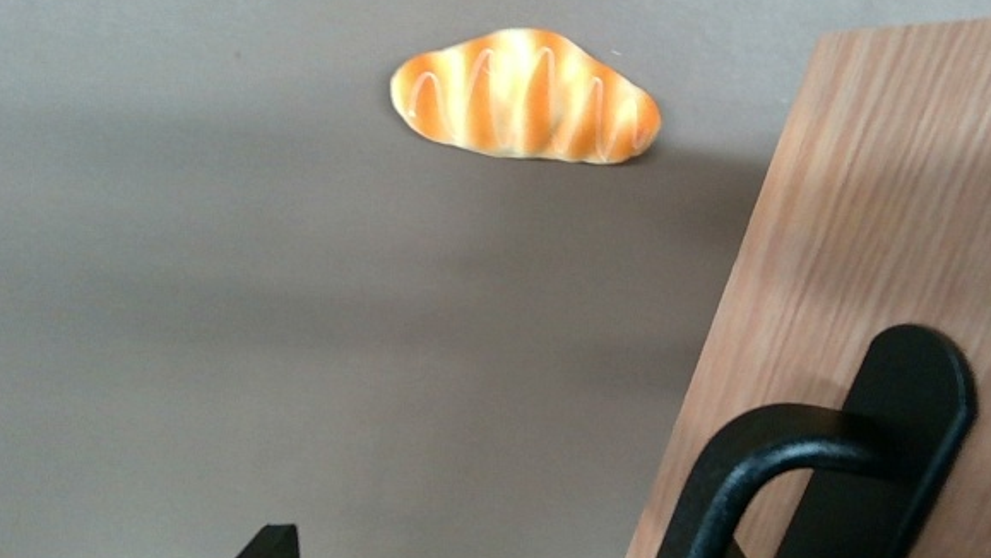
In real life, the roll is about 13.1cm long.
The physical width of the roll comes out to 6.2cm.
